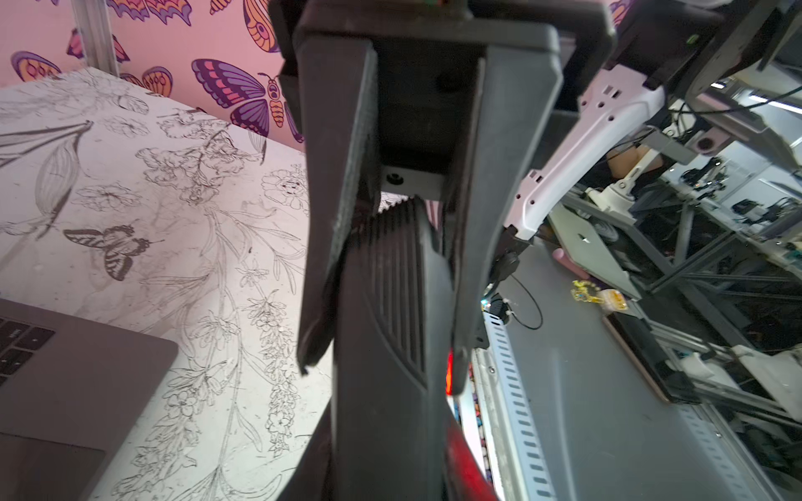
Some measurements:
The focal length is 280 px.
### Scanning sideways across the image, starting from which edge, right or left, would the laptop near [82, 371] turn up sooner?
left

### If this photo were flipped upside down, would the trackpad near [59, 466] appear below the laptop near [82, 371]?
no

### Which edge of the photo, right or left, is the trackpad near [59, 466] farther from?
right

